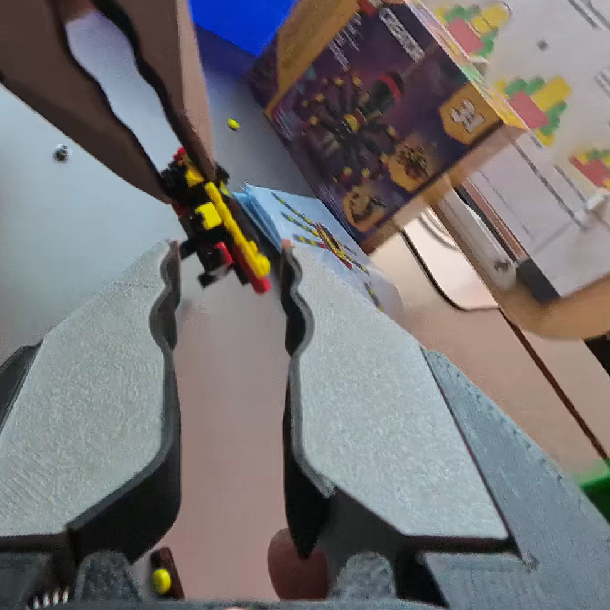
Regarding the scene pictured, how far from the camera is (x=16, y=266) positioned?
0.210m

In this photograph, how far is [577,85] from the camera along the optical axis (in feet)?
1.401

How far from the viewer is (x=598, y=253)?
0.410m

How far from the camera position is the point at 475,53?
0.447 m

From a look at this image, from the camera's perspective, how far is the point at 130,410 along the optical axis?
0.256ft

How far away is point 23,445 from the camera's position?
70mm

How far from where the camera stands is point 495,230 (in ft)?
1.388

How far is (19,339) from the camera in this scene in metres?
0.194

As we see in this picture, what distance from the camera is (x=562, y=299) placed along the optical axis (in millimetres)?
414

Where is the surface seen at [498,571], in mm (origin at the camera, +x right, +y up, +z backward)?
(22, -32, -65)

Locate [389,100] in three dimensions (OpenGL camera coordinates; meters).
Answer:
(0.057, 0.151, -0.382)
